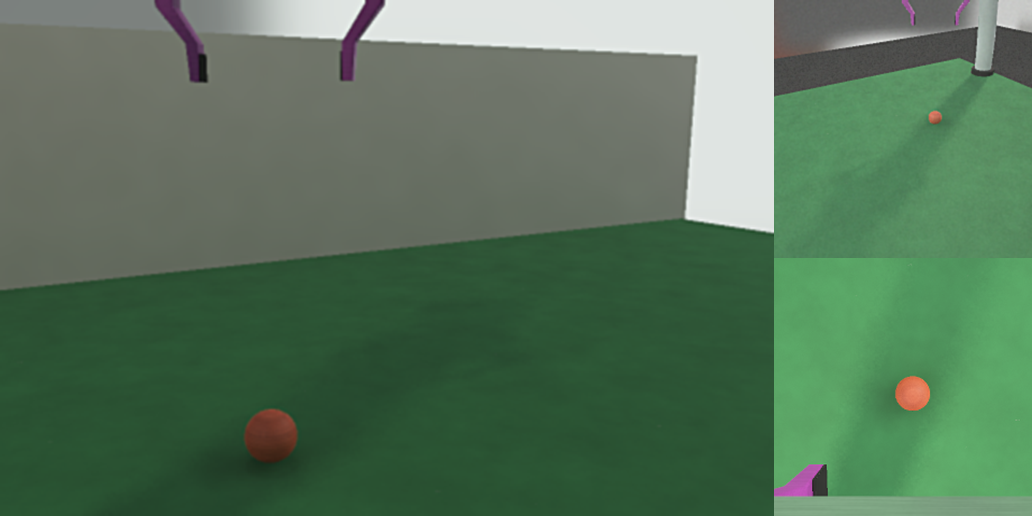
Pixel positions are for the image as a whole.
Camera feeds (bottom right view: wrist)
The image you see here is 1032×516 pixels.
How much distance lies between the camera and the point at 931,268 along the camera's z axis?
0.384 m

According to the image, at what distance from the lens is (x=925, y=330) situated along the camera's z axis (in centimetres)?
39.2

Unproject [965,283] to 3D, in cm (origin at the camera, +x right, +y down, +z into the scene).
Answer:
(6.6, -11.0, 38.5)

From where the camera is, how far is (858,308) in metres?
0.391

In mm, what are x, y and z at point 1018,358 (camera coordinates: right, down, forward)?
(125, -31, 393)

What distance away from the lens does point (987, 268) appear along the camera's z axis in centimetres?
38.3

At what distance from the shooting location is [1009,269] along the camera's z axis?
38.3cm

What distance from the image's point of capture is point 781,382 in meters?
0.401

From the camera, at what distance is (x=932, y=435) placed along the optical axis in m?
0.405

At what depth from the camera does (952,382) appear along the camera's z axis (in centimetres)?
39.8

